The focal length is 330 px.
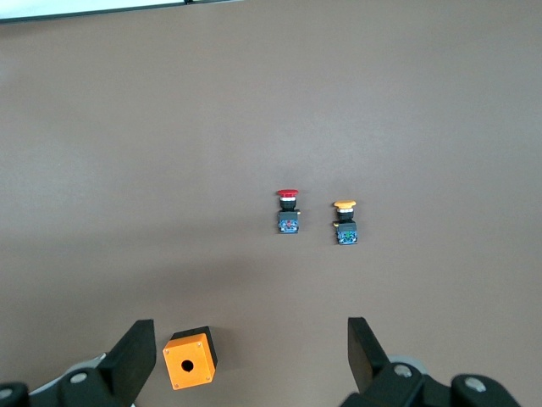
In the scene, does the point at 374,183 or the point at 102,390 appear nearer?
the point at 102,390

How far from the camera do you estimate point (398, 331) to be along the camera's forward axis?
0.632 m

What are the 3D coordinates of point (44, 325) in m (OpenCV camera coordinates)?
(-0.448, 0.236, 0.636)

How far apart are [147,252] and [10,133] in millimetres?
335

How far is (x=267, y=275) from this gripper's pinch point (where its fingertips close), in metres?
0.465

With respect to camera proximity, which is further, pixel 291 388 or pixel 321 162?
pixel 291 388

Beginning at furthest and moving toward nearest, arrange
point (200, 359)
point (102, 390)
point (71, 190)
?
point (71, 190), point (200, 359), point (102, 390)

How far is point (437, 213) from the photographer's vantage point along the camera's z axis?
611mm

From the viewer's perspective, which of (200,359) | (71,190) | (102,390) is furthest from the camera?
(71,190)

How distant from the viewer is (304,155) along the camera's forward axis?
23.76 inches

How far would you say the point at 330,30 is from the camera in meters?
0.583

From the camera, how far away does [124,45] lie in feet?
1.933

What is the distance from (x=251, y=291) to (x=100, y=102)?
0.450 meters

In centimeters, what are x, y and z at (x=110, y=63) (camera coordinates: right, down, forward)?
(-29.6, -25.8, 59.2)

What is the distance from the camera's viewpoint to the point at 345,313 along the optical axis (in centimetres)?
62.9

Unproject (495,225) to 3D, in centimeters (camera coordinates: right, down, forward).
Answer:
(42.0, 4.0, 61.2)

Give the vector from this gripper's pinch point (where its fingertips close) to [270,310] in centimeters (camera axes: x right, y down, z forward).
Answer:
(0.6, 14.4, 46.6)

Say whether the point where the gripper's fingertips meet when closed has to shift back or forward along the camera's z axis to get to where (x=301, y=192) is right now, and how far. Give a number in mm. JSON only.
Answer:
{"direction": "forward", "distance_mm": 445}

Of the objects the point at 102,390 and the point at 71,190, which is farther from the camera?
the point at 71,190

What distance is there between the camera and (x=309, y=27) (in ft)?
1.911

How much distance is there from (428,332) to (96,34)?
2.742 ft

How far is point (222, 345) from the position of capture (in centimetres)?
63.6

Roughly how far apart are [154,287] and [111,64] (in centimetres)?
42.1

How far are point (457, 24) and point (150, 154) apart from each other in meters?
0.603

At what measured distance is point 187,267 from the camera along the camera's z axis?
623mm

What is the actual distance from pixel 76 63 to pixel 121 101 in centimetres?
10.6

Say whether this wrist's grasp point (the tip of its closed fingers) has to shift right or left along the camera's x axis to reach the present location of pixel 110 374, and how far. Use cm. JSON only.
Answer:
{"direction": "left", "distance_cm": 4.6}
